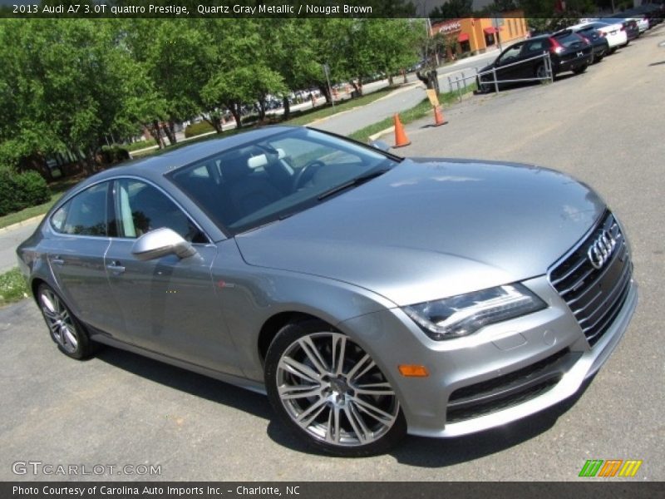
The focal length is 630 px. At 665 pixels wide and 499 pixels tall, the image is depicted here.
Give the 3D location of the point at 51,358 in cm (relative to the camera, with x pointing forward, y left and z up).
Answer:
(558, 249, -96)

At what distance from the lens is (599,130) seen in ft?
33.0

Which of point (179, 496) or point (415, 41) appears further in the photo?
point (415, 41)

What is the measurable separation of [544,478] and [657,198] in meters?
4.27

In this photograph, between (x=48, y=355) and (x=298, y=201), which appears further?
(x=48, y=355)

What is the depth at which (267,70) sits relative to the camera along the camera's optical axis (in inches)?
1585

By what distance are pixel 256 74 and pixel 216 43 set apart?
3.27 meters

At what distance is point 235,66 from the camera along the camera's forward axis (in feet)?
131

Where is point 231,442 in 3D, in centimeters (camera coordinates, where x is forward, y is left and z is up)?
(357, 57, -109)

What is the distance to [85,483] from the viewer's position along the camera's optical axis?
138 inches

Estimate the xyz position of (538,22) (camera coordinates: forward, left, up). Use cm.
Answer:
(5516, -1806, 1996)

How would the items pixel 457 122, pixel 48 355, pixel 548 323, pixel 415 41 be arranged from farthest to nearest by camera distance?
pixel 415 41, pixel 457 122, pixel 48 355, pixel 548 323

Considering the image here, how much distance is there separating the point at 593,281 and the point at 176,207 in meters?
2.35

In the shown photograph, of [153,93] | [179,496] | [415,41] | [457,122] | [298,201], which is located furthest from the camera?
[415,41]

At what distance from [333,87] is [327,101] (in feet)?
31.6

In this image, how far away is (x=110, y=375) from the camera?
16.2 feet

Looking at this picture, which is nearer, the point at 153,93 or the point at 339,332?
the point at 339,332

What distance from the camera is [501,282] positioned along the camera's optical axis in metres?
2.68

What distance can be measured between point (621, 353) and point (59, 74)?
27.3 metres

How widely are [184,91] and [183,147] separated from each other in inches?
1466

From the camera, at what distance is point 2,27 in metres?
26.1

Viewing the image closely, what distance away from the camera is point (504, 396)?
2.71m

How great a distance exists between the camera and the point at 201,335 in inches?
143
